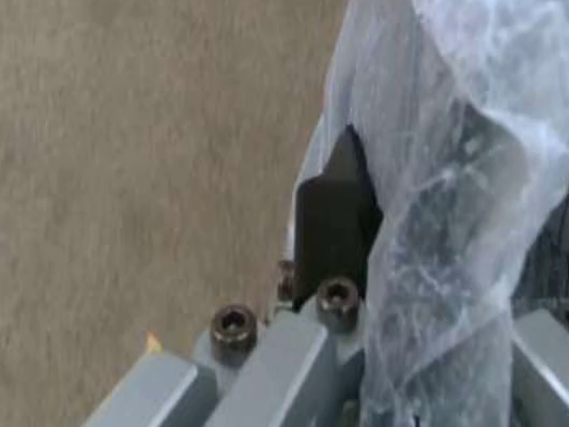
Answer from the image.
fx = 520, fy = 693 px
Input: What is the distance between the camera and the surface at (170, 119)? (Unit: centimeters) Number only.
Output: 48.2
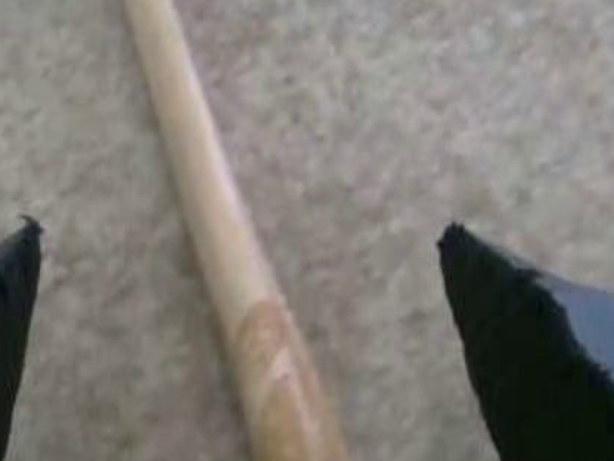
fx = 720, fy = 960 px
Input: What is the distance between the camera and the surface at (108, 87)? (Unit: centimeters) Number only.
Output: 19.9
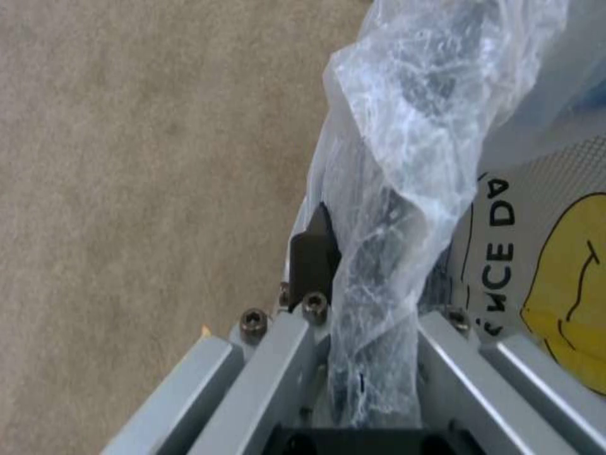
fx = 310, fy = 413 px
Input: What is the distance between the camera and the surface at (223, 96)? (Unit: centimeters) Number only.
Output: 47.5
